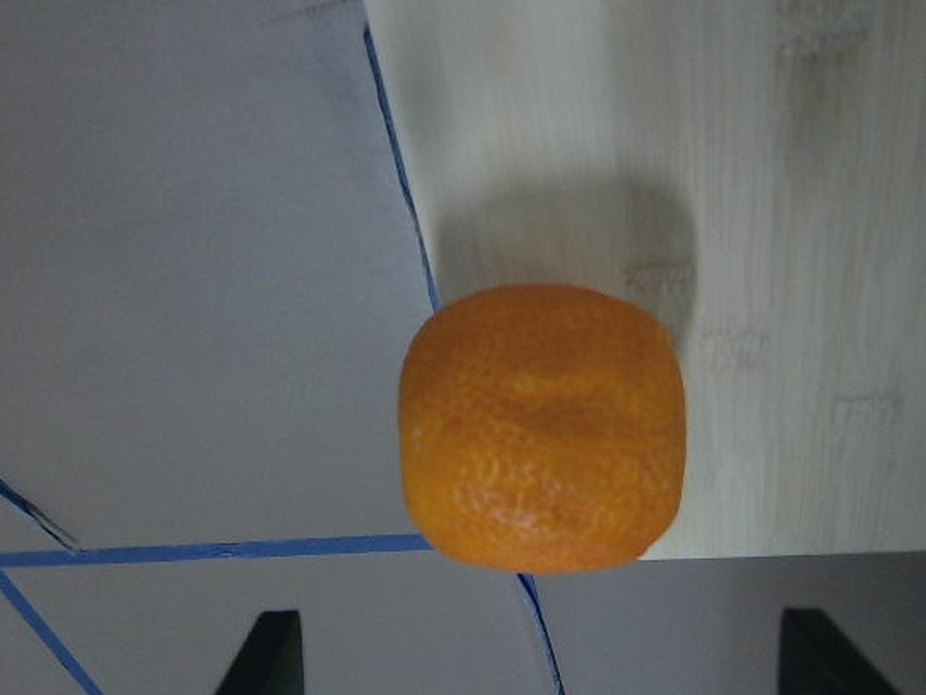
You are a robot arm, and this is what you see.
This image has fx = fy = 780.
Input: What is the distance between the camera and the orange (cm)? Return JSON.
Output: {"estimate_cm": 16.9}
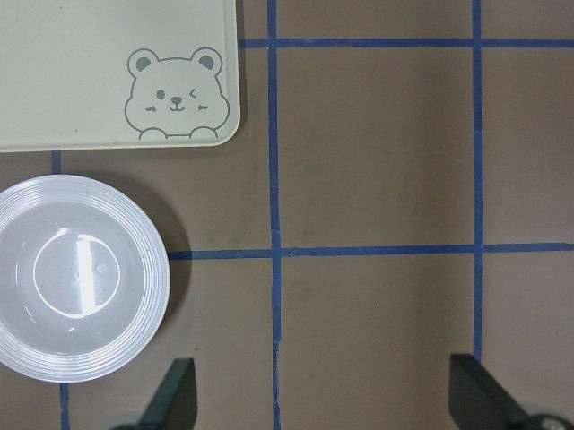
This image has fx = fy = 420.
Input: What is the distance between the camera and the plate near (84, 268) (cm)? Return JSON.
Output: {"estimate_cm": 46.7}
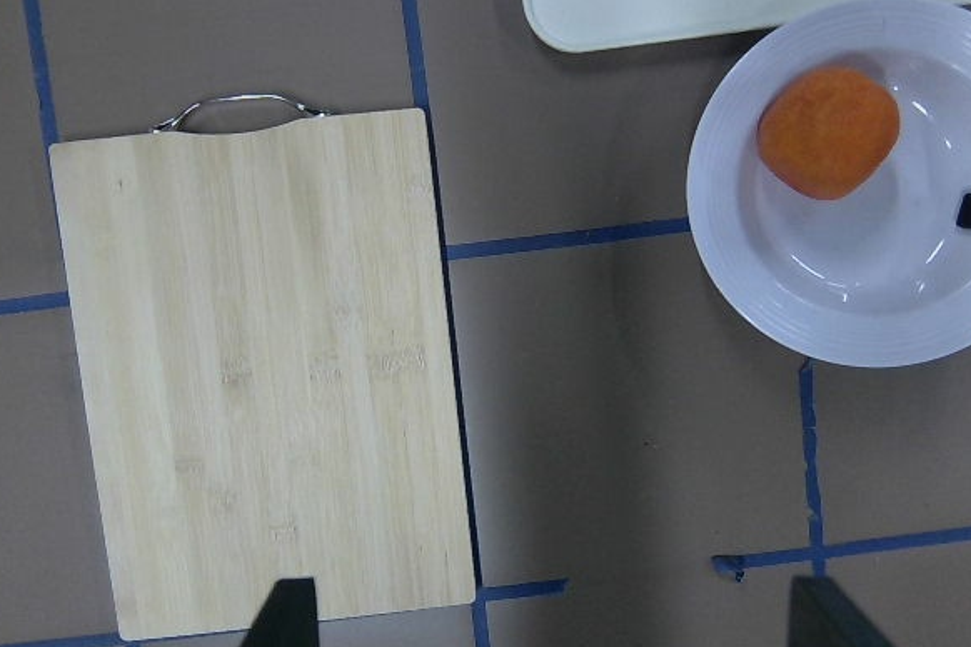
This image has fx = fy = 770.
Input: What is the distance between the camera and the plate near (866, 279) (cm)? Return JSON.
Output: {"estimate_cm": 52.0}
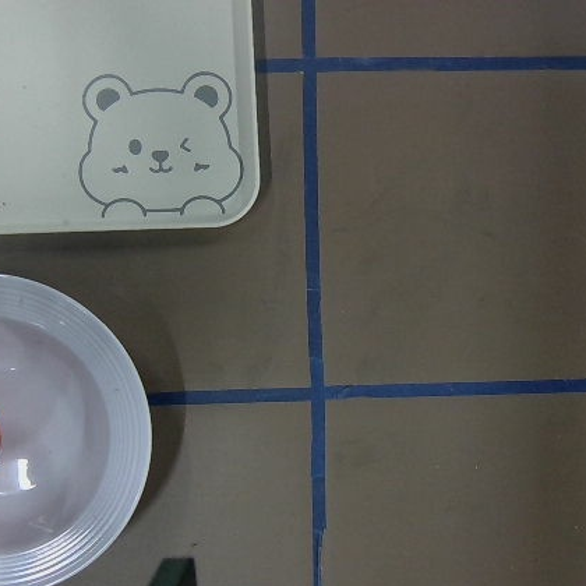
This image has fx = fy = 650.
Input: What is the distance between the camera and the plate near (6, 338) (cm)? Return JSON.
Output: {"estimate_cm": 44.9}
